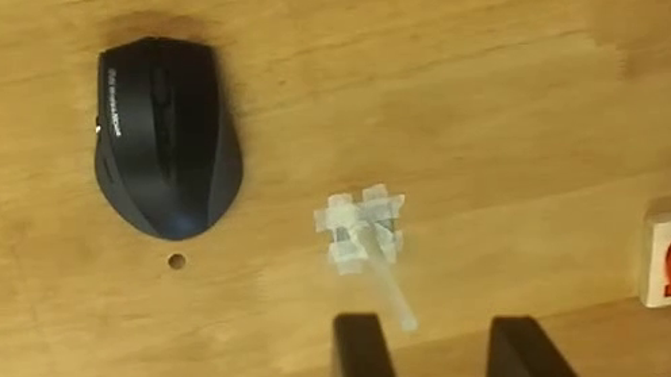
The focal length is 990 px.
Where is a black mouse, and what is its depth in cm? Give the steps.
Position in the image: (167, 131)
Opposite edges: (168, 39), (168, 238)
Span in the image = 238 - 39 = 199 px
Physical span ≈ 9.5 cm
Depth = focal length × physical span / span in the image = 990 × 9.5 / 199 = 47.3 cm
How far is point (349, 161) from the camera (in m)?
0.507
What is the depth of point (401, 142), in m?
0.505
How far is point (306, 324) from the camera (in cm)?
55.0
